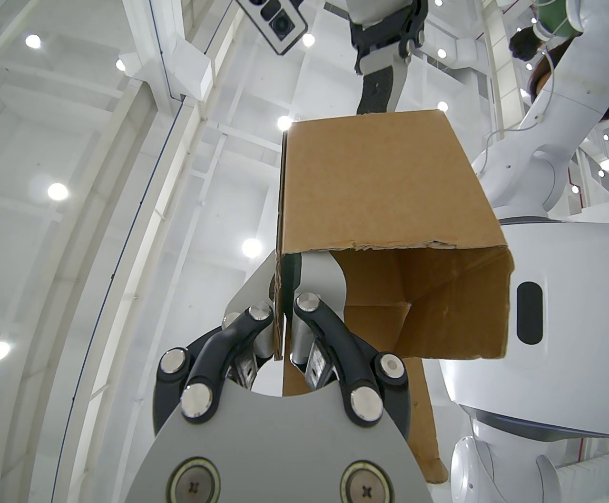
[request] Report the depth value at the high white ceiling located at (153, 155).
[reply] ~3401 millimeters
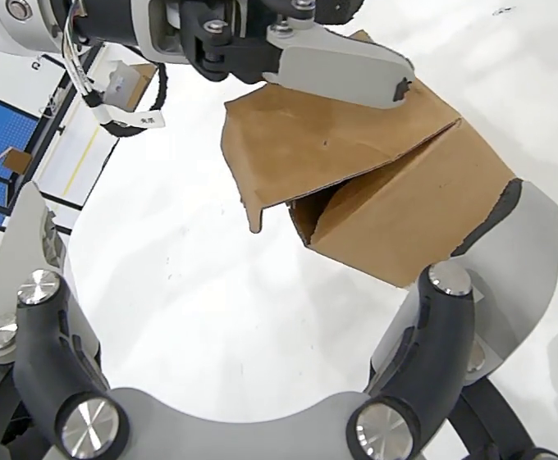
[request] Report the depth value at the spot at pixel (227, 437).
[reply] ~62 millimeters
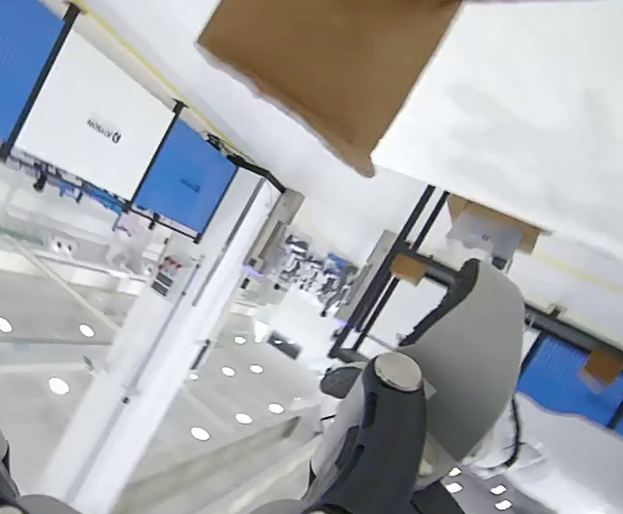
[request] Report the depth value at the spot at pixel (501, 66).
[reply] ~371 millimeters
